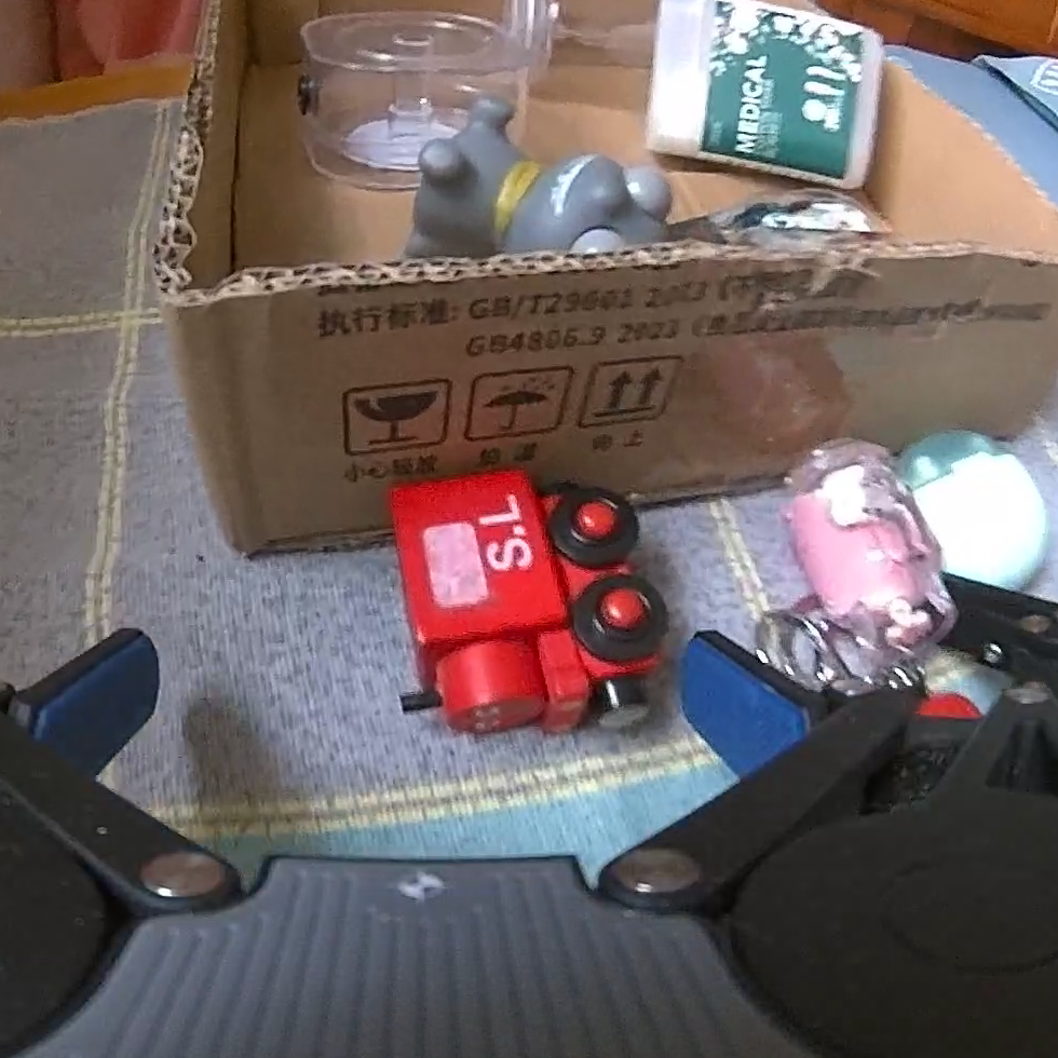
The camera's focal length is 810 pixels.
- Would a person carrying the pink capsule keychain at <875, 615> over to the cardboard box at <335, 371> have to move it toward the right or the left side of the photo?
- left
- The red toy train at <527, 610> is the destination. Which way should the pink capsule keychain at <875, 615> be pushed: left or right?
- left
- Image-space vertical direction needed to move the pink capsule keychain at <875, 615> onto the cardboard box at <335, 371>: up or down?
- up
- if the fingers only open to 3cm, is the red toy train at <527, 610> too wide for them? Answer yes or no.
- yes
